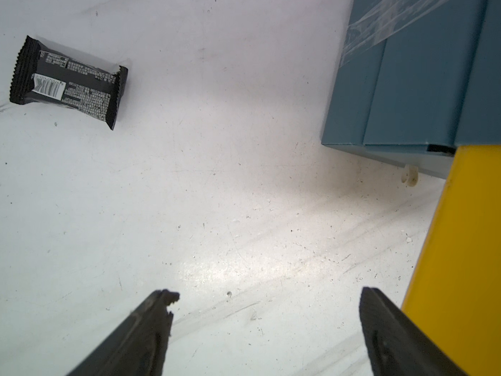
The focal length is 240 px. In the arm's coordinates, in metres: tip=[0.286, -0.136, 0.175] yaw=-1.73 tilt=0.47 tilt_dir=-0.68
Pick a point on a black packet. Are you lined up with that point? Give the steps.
Black packet: pixel (51, 79)
Where the gripper would land: (218, 204)
Error right in the picture: about -0.136 m
Error up in the picture: about 0.108 m
Picture right, in the arm's axes = (cos(yaw), sin(yaw)) = (cos(-1.73), sin(-1.73)) = (-0.159, -0.987)
Picture up, in the arm's axes = (-sin(yaw), cos(yaw)) = (0.987, -0.159)
Move = error right * picture right + error up * picture up = -0.136 * (-0.159, -0.987) + 0.108 * (0.987, -0.159) = (0.128, 0.117) m
Goal = tip + move = (0.286, -0.136) + (0.128, 0.117) = (0.414, -0.019) m
Distance to move = sqrt(0.128^2 + 0.117^2) = 0.173 m
Lined up (within 0.02 m)? 0.173 >= 0.02, so no
